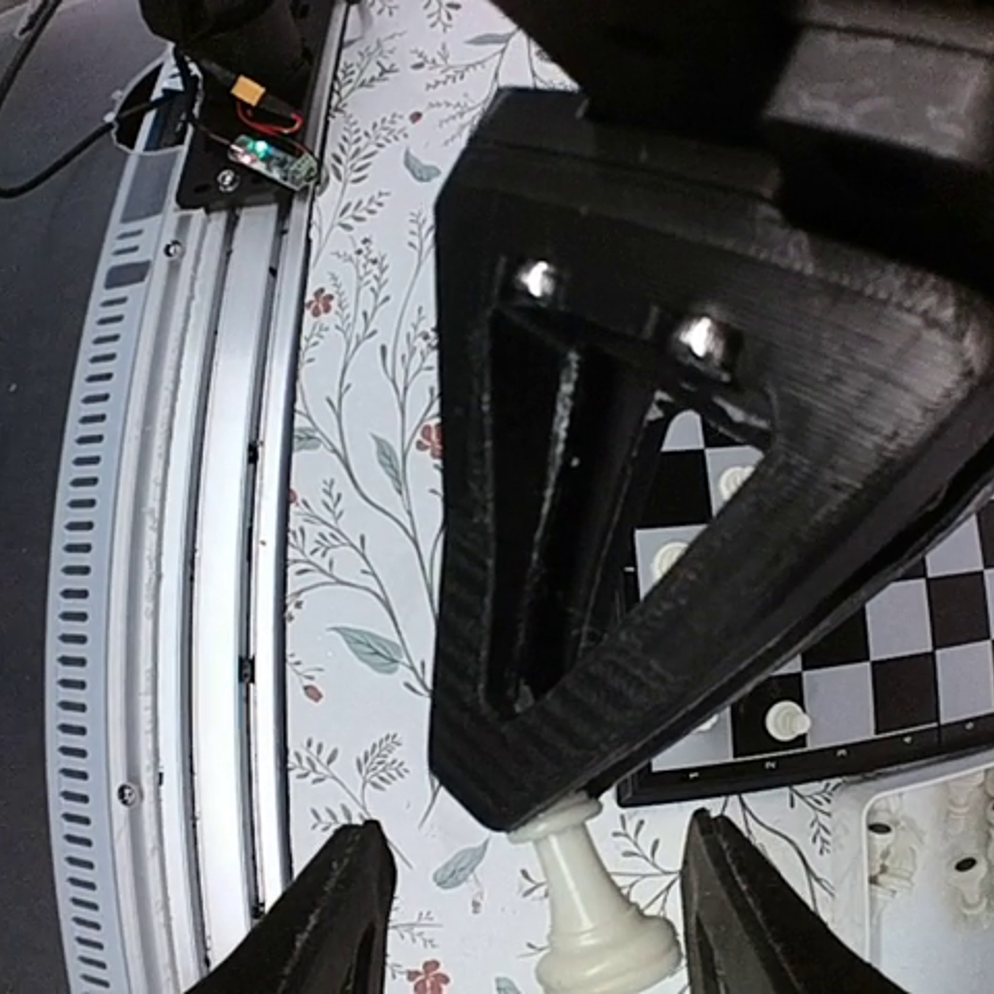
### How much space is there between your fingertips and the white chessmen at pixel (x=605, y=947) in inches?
0.8 in

